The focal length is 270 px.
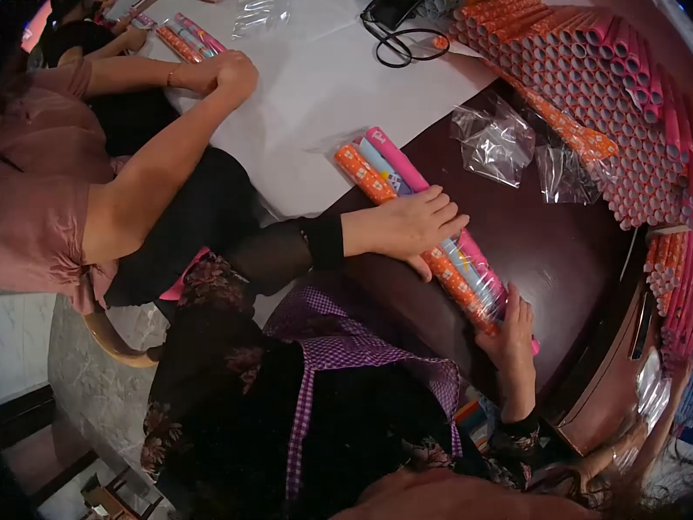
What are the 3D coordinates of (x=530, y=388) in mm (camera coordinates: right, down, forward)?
(279, 198, 301)

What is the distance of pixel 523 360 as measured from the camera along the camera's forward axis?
1.010 ft

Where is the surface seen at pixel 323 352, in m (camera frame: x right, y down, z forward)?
(-0.027, 0.104, 0.288)

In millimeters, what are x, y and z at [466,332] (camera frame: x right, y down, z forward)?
(190, 116, 381)

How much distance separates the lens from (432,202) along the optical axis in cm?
34.9

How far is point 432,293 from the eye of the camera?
39.5cm

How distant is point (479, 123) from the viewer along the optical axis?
399mm

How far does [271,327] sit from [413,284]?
30.4cm

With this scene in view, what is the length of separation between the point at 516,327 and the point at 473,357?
97 mm

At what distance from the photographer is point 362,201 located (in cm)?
41.4

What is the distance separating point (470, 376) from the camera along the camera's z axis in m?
0.38

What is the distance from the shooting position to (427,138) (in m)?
0.40

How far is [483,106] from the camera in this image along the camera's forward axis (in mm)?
409

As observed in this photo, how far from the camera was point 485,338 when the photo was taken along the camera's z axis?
0.35 metres

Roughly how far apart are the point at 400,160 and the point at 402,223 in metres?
0.11

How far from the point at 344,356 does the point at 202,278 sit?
0.18 m
